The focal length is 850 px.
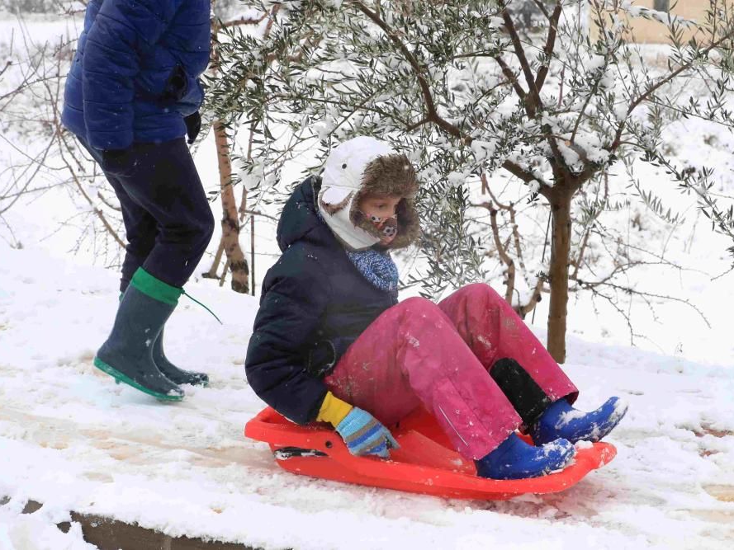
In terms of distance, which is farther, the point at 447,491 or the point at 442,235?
the point at 442,235

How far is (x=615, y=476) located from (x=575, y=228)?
341cm

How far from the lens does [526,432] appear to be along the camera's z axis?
8.30 feet

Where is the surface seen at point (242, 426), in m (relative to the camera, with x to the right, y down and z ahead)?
(-0.43, 0.53, 2.97)

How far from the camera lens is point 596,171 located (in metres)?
3.99

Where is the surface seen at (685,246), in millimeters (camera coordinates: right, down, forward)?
(3953, -348, 10489)

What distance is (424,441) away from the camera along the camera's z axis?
2478 mm

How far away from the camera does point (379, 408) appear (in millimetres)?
2506

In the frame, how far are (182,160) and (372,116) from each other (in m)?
1.06

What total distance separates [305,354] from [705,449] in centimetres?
134

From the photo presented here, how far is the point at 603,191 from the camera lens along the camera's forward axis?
9.02 meters

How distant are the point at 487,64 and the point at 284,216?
601 centimetres

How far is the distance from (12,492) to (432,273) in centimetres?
200

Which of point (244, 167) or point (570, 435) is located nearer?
point (570, 435)

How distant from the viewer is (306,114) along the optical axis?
354 cm

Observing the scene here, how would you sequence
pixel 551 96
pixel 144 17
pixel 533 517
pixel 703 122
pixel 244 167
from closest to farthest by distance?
1. pixel 533 517
2. pixel 144 17
3. pixel 244 167
4. pixel 551 96
5. pixel 703 122

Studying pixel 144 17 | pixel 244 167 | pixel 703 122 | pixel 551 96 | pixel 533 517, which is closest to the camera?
pixel 533 517

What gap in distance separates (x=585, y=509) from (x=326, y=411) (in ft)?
2.45

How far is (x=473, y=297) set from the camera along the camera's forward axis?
2.60 meters

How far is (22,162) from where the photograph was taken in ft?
41.6

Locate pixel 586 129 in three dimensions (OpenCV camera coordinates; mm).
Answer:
(1078, -717, 4160)

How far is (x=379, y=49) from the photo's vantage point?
342 cm
